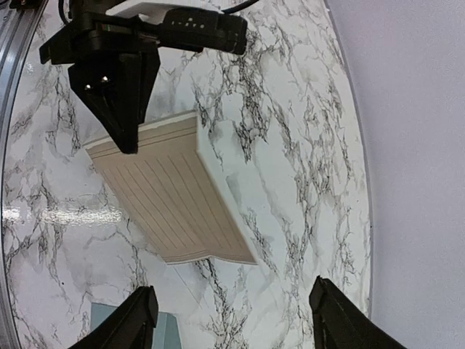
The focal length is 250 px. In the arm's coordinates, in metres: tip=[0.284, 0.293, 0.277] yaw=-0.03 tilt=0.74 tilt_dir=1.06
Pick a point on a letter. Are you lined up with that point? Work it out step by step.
Letter: at (171, 196)
Going straight down, the gripper lands at: (160, 249)
Error right in the picture: about 0.000 m
Error up in the picture: about 0.055 m
Picture right, in the arm's axes = (cos(yaw), sin(yaw)) = (cos(-0.03), sin(-0.03)) = (1.000, -0.030)
Picture up, in the arm's axes = (-sin(yaw), cos(yaw)) = (0.030, 1.000)
Move = error right * picture right + error up * picture up = 0.000 * (1.000, -0.030) + 0.055 * (0.030, 1.000) = (0.002, 0.055) m
Goal = tip + move = (0.284, 0.293) + (0.002, 0.055) = (0.286, 0.348) m
Distance to move = sqrt(0.002^2 + 0.055^2) = 0.055 m
Lined up (within 0.02 m)? 0.055 >= 0.02, so no
